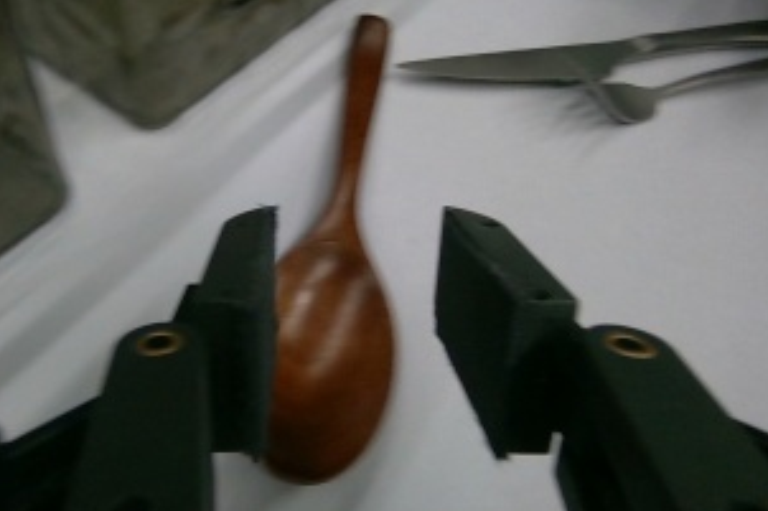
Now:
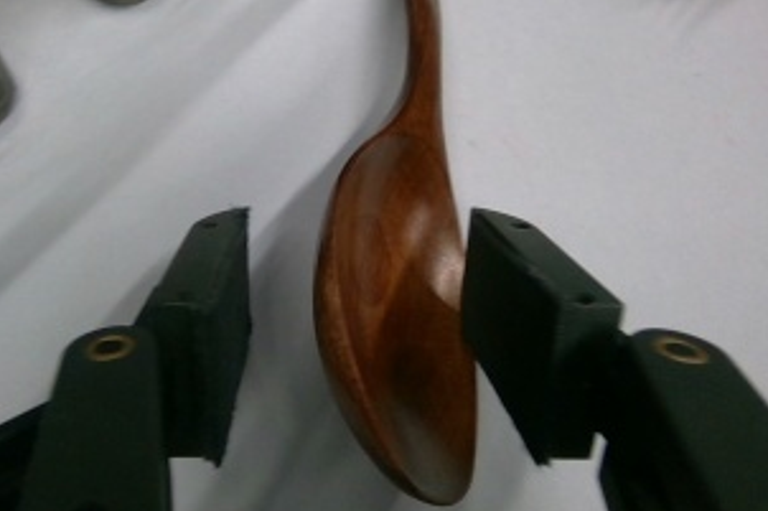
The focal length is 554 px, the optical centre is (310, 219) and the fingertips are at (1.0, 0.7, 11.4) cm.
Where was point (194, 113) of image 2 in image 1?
[202, 212]
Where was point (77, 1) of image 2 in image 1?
[118, 125]
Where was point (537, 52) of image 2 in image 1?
[461, 172]
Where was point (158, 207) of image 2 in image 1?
[175, 282]
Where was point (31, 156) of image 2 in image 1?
[78, 242]
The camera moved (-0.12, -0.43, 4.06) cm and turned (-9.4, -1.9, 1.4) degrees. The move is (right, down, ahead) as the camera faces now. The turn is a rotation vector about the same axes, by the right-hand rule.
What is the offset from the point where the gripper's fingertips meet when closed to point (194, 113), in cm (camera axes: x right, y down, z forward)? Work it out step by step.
Match in image 1: (202, 212)
Lens distortion: small
Corrected for the turn = (202, 212) rotated by (9.4, 1.9, -1.4) degrees = (218, 123)
Disparity in x = 218 - 194 = 24 px
Pixels from centre = 218 - 310 = -92 px
Depth = (focal length × move right - pixels from centre × move ahead) / disparity = (554 × (-0.12) - (-92) × 4.06) / 24 = (-66.48 - (-373.52)) / 24 = 307.04 / 24 = 12.8 cm
Right of the camera = (x - centre x) × depth / focal length = (194 - 310) × 12.8 / 554 = -2.7 cm
Down from the camera = (y - centre y) × depth / focal length = (113 - 219) × 12.8 / 554 = -2.4 cm
From the fingertips = (right, down, depth) - fingertips = (-2.7, -2.4, 12.8) - (1.0, 0.7, 11.4) = (-3.7, -3.1, 1.4) cm
Between the fingers? no
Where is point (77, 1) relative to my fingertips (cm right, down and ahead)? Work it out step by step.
Match in image 1: (118, 125)
Lens distortion: small
Corrected for the turn = (118, 125) rotated by (9.4, 1.9, -1.4) degrees = (127, 34)
Disparity in x = 127 - 77 = 50 px
Pixels from centre = 127 - 310 = -183 px
Depth = (focal length × move right - pixels from centre × move ahead) / disparity = (554 × (-0.12) - (-183) × 4.06) / 50 = (-66.48 - (-742.98)) / 50 = 676.5 / 50 = 13.5 cm
Right of the camera = (x - centre x) × depth / focal length = (77 - 310) × 13.5 / 554 = -5.7 cm
Down from the camera = (y - centre y) × depth / focal length = (1 - 219) × 13.5 / 554 = -5.3 cm
From the fingertips = (right, down, depth) - fingertips = (-5.7, -5.3, 13.5) - (1.0, 0.7, 11.4) = (-6.7, -6.0, 2.1) cm
Between the fingers? no
